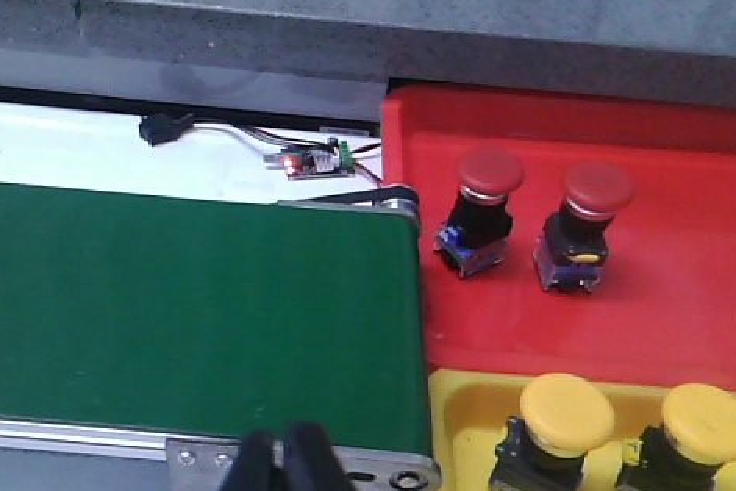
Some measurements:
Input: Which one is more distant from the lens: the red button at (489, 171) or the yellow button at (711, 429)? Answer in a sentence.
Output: Between the red button at (489, 171) and the yellow button at (711, 429), the more distant from the lens is the red button.
